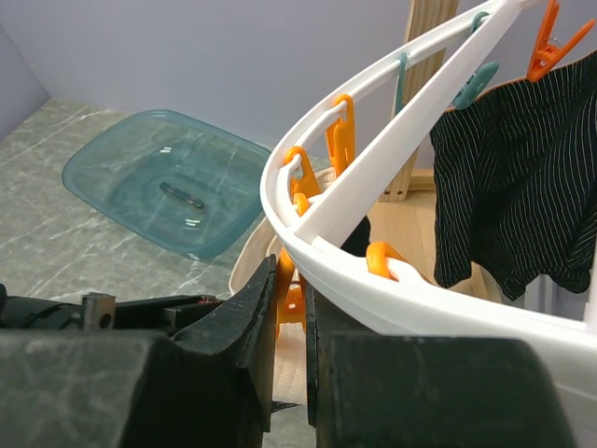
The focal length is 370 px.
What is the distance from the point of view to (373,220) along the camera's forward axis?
636 millimetres

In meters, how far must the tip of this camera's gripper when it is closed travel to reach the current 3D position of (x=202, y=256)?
0.501

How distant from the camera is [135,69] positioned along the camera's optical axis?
0.737m

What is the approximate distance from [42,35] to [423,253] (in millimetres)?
881

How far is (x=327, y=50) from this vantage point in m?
0.551

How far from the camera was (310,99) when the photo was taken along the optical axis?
63.5 cm

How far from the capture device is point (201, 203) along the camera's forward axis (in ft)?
2.226

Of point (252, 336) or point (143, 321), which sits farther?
point (143, 321)

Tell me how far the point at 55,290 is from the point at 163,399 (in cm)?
70.6

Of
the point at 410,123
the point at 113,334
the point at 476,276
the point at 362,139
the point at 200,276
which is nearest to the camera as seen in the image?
the point at 113,334

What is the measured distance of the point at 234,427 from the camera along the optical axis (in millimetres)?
59

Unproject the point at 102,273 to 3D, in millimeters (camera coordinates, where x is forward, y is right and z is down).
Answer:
(616, -345, 86)

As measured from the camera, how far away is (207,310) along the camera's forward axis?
0.682 ft

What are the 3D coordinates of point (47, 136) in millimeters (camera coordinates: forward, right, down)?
(825, -590, -195)

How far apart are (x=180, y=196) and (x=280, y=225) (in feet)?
1.994

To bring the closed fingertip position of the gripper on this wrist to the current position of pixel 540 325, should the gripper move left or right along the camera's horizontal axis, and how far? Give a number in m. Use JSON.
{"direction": "right", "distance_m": 0.051}

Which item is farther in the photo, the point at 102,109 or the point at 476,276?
the point at 102,109

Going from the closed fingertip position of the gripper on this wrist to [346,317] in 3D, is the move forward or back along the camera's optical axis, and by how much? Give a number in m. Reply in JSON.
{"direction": "back", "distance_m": 0.059}

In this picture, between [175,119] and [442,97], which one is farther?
[175,119]

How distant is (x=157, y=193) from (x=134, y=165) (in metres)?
0.100

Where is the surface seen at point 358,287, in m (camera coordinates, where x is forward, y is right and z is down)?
(0.096, 0.014, 0.017)

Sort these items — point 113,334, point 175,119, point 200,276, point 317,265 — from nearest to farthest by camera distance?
1. point 113,334
2. point 317,265
3. point 200,276
4. point 175,119

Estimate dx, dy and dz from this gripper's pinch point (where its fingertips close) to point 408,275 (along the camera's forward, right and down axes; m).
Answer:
(-0.055, 0.032, -0.005)

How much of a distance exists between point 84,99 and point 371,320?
1.014 metres

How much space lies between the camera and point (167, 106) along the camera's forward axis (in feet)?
2.591

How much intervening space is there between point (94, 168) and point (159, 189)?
0.120 metres

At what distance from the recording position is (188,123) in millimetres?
717
